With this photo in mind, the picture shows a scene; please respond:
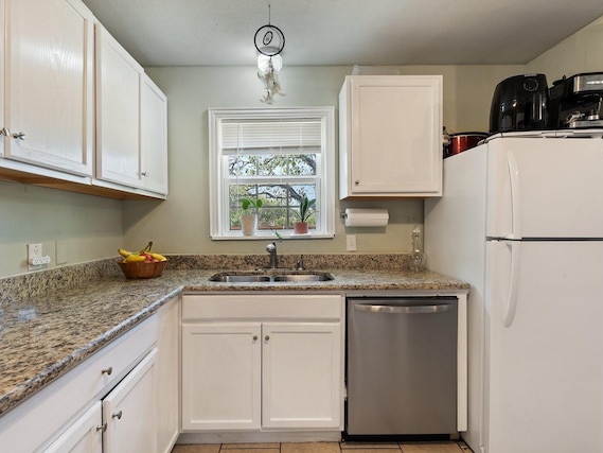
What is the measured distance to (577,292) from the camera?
1.64 metres

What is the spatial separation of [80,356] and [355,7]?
6.53 feet

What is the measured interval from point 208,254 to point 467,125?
2131mm

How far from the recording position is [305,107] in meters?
2.43

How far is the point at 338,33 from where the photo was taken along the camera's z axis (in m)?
2.03

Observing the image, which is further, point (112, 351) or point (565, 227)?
point (565, 227)

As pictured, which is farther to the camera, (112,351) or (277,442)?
(277,442)

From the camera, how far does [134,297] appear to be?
1465 millimetres

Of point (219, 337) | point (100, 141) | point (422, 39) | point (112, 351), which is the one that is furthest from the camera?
point (422, 39)

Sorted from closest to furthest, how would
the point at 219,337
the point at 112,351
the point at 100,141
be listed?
the point at 112,351 < the point at 100,141 < the point at 219,337

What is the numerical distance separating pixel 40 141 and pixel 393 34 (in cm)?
197

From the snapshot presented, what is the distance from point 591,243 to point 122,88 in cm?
241

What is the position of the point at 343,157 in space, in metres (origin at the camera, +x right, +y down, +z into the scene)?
(0.28, -0.46, 2.23)

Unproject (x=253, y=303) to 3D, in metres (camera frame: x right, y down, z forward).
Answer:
(-0.26, 0.42, 1.78)

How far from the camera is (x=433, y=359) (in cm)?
183

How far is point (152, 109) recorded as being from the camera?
207 centimetres

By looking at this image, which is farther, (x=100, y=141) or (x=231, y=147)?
(x=231, y=147)

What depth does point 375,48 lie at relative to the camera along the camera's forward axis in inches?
87.8

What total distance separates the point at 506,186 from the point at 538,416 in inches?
44.0

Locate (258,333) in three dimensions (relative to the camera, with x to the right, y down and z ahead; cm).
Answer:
(-24, 58, 178)

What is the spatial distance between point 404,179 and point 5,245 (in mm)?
2071

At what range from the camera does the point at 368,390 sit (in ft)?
5.94

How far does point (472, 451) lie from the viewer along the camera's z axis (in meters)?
1.81
